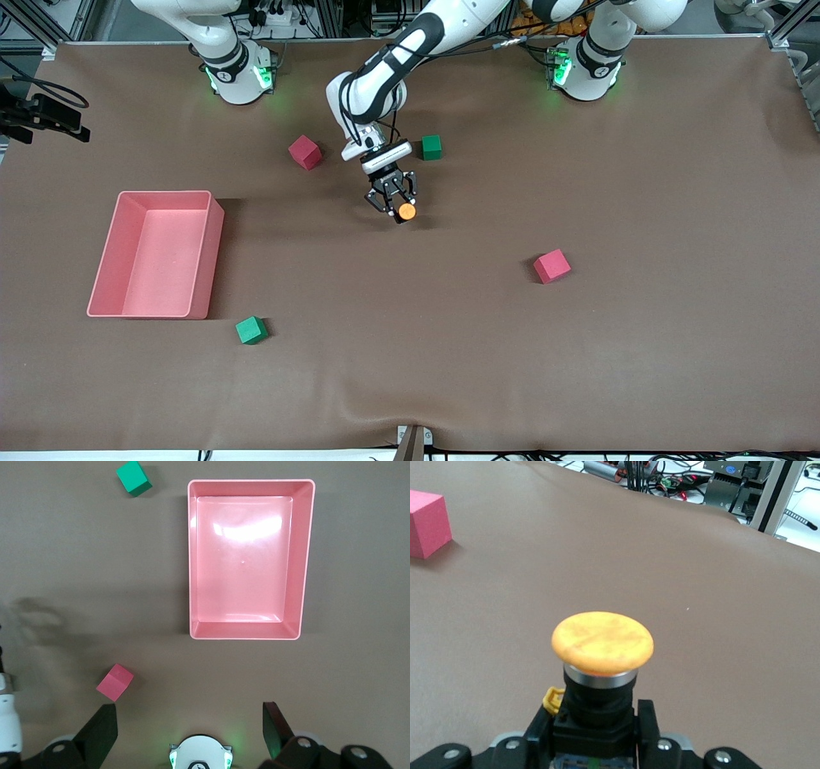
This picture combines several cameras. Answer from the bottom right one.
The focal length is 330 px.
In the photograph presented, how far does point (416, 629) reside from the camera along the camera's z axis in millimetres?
306

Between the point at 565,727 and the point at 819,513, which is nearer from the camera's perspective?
the point at 565,727

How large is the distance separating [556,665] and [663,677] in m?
0.095

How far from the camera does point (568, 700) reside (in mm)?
131

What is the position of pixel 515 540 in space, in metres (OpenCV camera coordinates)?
(-0.138, -0.103, 0.456)

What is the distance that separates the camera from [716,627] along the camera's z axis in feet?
1.162

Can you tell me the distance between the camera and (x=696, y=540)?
0.511 metres

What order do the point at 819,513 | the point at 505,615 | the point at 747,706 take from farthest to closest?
the point at 819,513, the point at 505,615, the point at 747,706

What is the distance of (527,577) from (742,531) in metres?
0.378

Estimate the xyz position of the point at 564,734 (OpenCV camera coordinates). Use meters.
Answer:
(-0.020, 0.047, 0.131)

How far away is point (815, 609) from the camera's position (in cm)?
40.0

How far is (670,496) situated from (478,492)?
380 millimetres

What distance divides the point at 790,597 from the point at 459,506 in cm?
50.8

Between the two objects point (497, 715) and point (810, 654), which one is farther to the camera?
point (810, 654)

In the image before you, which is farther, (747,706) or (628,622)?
(747,706)

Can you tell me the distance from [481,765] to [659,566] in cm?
36.4

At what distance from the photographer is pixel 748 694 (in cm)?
28.8

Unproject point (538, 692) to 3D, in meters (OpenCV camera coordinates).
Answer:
(-0.061, 0.062, 0.267)

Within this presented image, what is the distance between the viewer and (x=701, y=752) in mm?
241

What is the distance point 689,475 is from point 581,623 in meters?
0.731

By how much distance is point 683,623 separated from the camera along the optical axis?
1.160 feet

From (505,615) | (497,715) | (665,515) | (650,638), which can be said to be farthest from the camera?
(665,515)

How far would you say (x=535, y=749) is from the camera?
0.408 ft
